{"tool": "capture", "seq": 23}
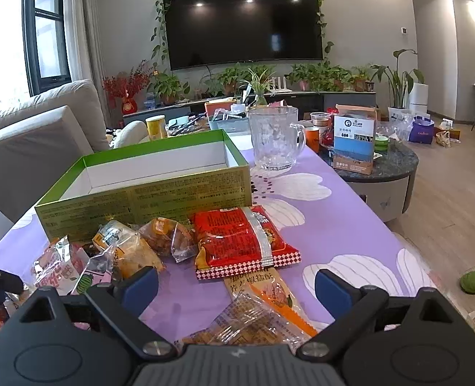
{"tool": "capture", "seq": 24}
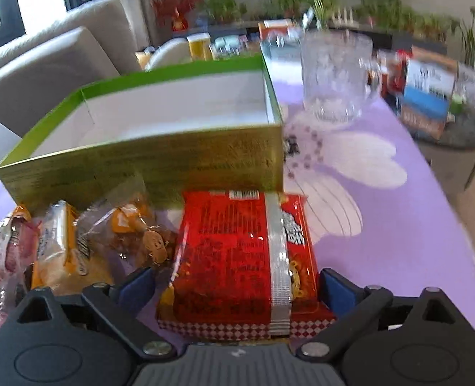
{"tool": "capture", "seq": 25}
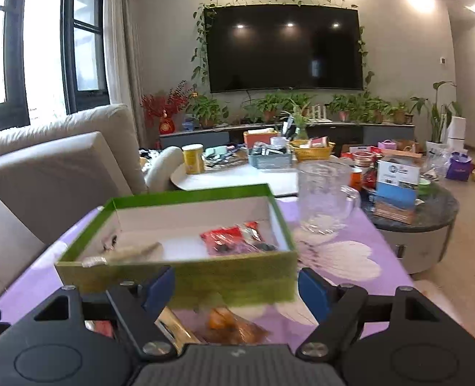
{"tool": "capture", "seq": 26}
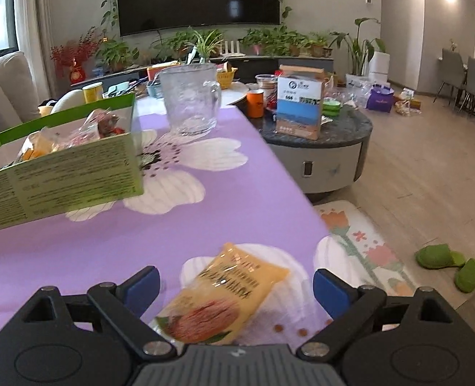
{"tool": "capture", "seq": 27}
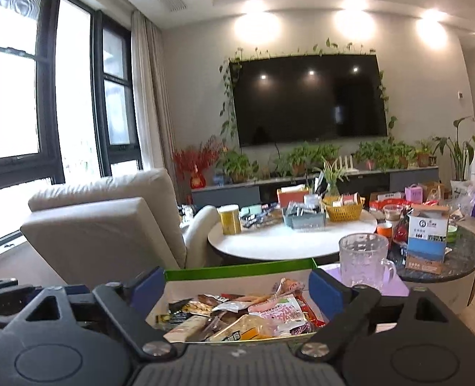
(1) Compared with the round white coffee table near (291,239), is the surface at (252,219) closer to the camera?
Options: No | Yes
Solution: No
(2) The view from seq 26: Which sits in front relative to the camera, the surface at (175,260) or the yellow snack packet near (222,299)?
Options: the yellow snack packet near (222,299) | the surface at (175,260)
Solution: the yellow snack packet near (222,299)
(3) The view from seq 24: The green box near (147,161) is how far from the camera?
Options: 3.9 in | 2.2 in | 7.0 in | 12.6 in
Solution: 7.0 in
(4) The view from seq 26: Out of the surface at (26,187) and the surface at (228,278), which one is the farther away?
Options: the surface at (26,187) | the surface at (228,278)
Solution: the surface at (26,187)
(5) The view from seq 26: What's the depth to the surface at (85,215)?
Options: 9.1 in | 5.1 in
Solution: 9.1 in
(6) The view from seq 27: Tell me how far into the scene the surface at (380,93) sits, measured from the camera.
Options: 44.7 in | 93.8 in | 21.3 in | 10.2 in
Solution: 93.8 in
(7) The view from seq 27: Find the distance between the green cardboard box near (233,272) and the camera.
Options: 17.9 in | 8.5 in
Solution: 17.9 in
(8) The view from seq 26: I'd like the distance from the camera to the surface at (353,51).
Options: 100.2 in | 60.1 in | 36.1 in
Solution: 100.2 in
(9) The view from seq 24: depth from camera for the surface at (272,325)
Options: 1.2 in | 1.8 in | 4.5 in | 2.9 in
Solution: 4.5 in
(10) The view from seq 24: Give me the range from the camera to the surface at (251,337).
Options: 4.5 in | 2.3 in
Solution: 4.5 in
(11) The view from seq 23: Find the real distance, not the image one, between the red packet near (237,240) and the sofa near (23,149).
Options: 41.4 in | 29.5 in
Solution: 29.5 in
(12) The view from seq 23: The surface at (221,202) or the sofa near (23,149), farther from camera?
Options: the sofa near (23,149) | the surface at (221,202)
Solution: the sofa near (23,149)
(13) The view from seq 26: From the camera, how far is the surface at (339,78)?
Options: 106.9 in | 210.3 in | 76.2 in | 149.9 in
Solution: 106.9 in
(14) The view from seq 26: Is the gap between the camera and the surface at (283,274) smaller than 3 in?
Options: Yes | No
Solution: No
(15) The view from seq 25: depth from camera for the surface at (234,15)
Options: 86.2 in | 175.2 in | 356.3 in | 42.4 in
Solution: 86.2 in
